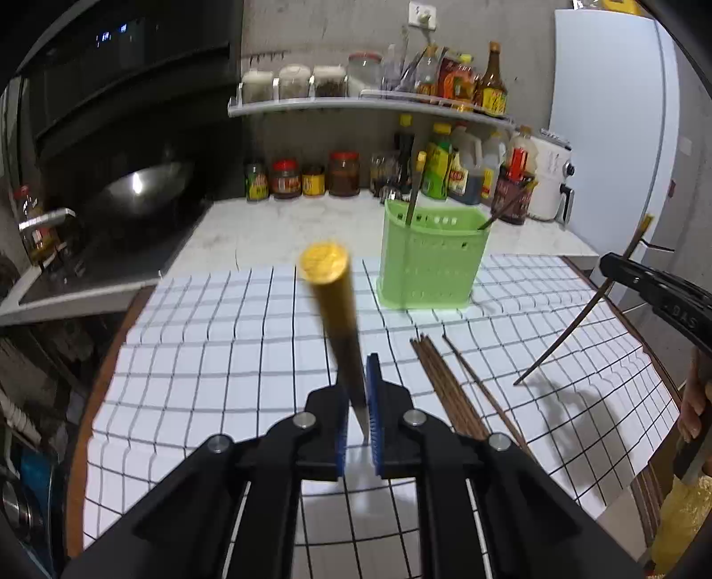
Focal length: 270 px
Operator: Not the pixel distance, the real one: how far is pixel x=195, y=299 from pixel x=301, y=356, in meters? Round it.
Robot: 0.22
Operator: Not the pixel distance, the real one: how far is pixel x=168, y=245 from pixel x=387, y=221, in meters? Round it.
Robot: 0.51
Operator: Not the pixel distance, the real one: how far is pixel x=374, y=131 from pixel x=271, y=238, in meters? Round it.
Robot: 0.46
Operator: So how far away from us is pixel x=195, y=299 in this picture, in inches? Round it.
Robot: 15
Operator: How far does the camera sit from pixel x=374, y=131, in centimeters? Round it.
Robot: 70
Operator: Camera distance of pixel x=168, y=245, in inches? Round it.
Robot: 20
